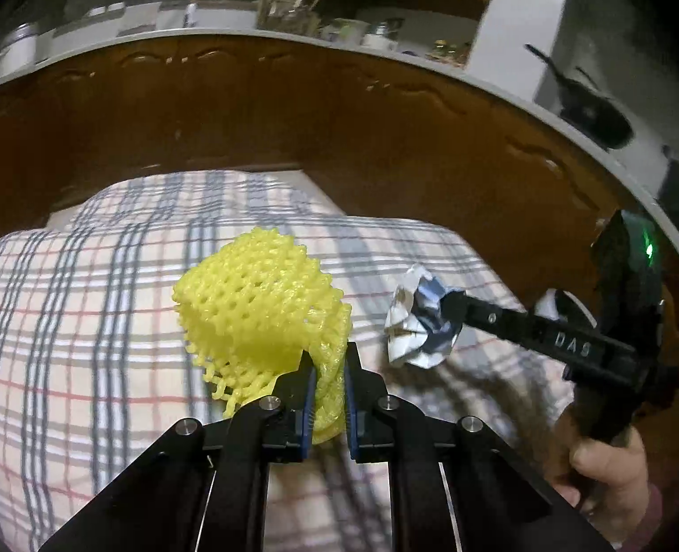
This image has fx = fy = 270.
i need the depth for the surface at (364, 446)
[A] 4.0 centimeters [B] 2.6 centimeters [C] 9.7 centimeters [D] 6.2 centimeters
[D]

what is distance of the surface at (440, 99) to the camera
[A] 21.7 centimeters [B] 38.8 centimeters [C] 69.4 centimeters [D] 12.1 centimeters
[C]

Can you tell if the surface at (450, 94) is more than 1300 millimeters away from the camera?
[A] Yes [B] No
[B]

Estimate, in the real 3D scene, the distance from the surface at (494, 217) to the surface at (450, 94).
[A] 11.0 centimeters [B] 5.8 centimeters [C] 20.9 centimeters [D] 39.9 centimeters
[D]

